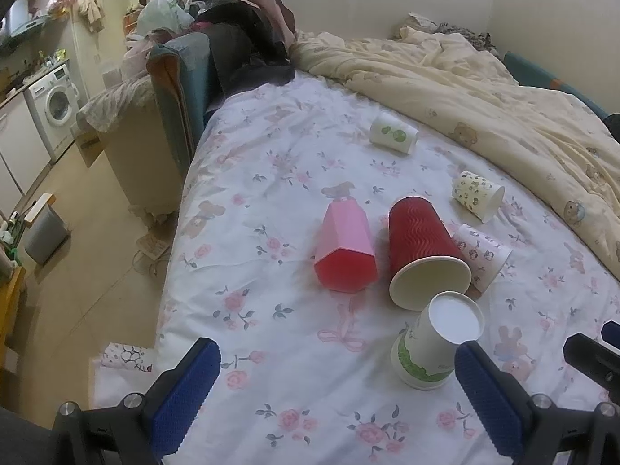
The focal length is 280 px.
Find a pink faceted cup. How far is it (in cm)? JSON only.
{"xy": [346, 246], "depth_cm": 25.9}
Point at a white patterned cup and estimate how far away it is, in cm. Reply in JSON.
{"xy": [485, 255], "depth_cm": 28.2}
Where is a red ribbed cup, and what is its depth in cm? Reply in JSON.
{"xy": [423, 248], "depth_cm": 25.4}
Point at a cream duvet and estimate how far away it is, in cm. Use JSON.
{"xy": [537, 109], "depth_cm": 62.9}
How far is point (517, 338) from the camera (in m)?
0.276
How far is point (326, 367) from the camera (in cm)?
24.4
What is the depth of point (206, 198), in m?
0.346
